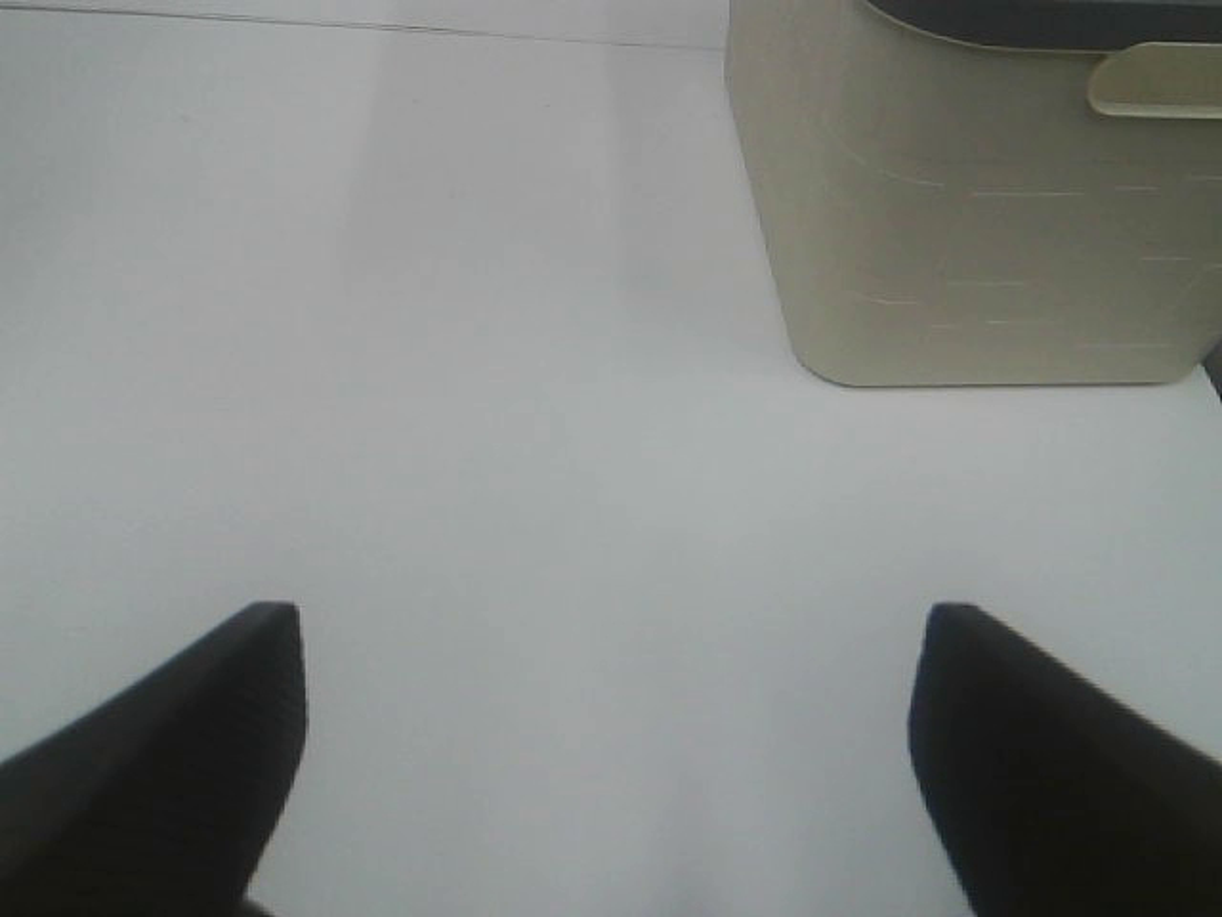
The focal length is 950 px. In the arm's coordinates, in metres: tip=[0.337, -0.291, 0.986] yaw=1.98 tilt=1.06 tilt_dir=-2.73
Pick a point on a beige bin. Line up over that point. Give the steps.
Beige bin: at (986, 176)
Where the gripper would land: below the image
Error right in the image ≈ 0.153 m
Error up in the image ≈ 0.266 m
Image right, in the arm's axes = (cos(yaw), sin(yaw)) = (cos(1.98), sin(1.98)) = (-0.398, 0.917)
Image up, in the arm's axes = (-sin(yaw), cos(yaw)) = (-0.917, -0.398)
Move = error right · image right + error up · image up = 0.153 · (-0.398, 0.917) + 0.266 · (-0.917, -0.398) = (-0.305, 0.034) m
Goal = tip + move = (0.337, -0.291) + (-0.305, 0.034) = (0.032, -0.257) m
Distance to move = √((-0.305)² + 0.034²) = 0.307 m
Lined up to begin with (within 0.02 m)? 0.307 ≥ 0.02, so no
